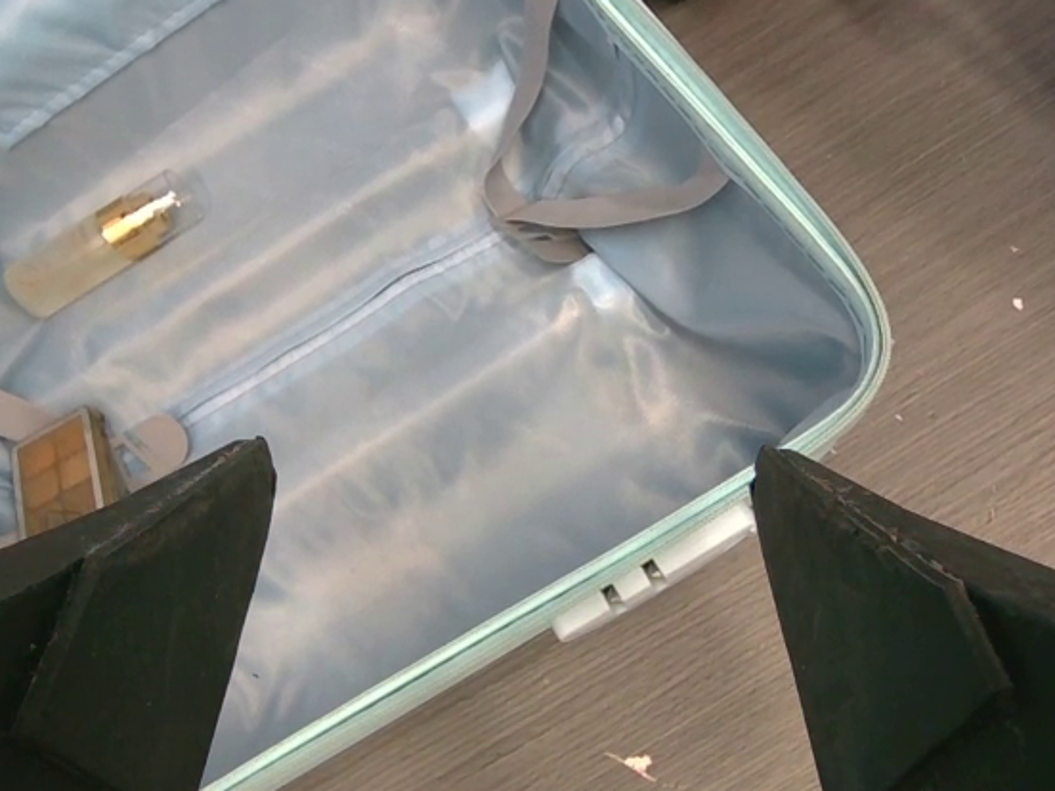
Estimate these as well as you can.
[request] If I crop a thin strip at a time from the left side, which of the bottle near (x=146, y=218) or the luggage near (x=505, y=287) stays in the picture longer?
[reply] the luggage
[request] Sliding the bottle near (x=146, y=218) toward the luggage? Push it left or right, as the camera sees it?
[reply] right
